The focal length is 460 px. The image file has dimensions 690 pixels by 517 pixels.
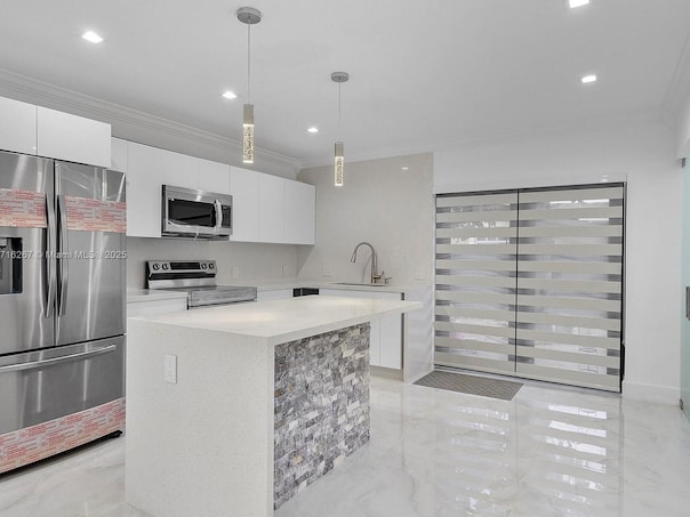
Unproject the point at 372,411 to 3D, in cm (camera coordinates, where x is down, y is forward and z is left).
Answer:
(123, 374, -23)

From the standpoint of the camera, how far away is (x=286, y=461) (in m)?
2.39

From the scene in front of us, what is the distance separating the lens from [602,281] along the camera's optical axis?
427 cm

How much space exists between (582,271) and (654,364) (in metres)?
0.98

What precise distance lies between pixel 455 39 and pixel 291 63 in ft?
3.37

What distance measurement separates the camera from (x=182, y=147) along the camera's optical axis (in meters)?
4.60

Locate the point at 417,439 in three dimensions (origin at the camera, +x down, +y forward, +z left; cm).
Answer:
(124, 317, -49)

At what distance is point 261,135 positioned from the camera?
189 inches

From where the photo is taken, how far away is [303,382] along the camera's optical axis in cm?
249

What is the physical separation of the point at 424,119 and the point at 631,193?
195cm

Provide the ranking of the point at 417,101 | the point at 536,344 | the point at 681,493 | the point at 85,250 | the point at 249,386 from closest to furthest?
the point at 249,386, the point at 681,493, the point at 85,250, the point at 417,101, the point at 536,344

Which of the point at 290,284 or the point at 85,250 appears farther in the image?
the point at 290,284

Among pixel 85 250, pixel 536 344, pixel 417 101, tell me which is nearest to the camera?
pixel 85 250

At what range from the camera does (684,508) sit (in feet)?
7.61

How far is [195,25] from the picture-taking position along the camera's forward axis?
2.51 metres

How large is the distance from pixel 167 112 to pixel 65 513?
3.07 meters

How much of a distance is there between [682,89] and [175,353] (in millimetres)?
3787

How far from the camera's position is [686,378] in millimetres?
3649

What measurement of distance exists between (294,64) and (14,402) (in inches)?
103

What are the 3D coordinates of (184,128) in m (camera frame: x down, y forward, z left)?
(-1.26, 4.48, 1.55)

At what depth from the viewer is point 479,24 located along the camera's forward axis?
247cm

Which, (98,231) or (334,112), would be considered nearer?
(98,231)
